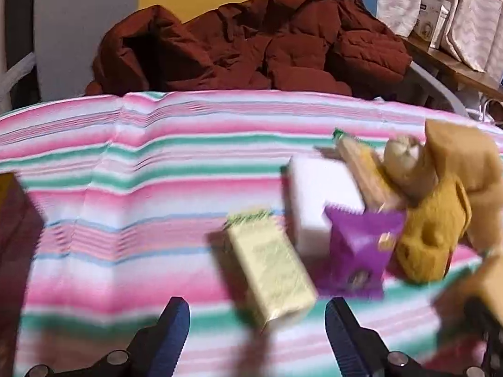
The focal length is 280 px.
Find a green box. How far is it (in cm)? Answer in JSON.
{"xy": [270, 268], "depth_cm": 15.4}
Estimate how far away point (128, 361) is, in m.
0.071
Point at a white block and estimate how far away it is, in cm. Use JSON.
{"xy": [319, 194], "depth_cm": 21.2}
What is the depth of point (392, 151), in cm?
22.2
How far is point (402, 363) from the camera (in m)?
0.070
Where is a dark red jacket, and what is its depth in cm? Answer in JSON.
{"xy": [254, 46], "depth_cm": 67.9}
